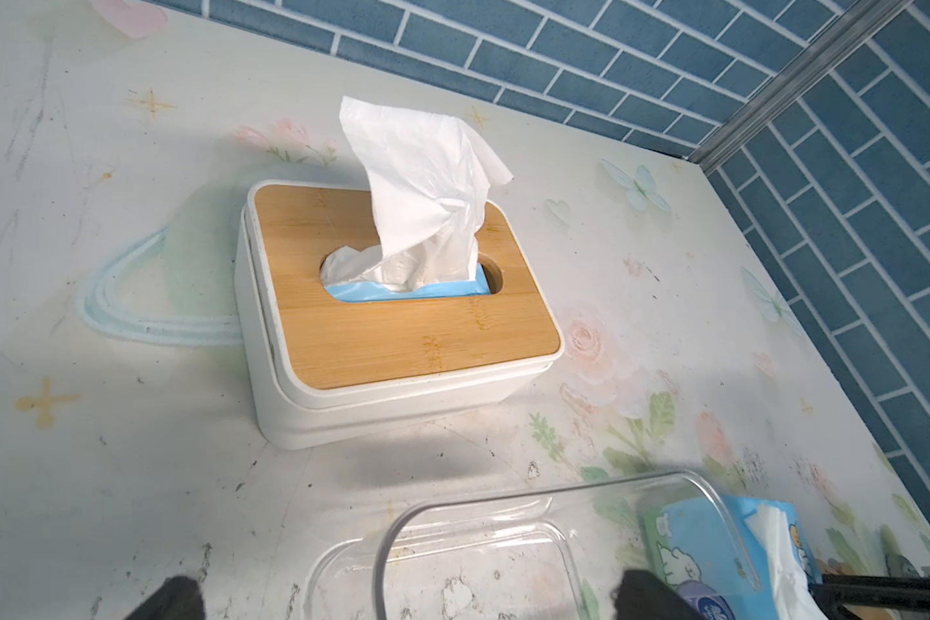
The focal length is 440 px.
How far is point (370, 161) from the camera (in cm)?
16.2
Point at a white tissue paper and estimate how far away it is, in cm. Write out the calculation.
Position in the image: (430, 165)
Endpoints: (408, 291), (429, 113)
Apparent size = √((429 − 408)² + (291 − 113)²) = 179 px
Real size ≈ 8.2 cm
Distance = focal length × real size ÷ apparent size = 440 × 8.2 ÷ 179 = 20.2 cm
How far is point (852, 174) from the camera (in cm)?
59.2
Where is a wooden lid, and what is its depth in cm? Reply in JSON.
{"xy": [352, 343], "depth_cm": 20.9}
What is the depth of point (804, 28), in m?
0.575
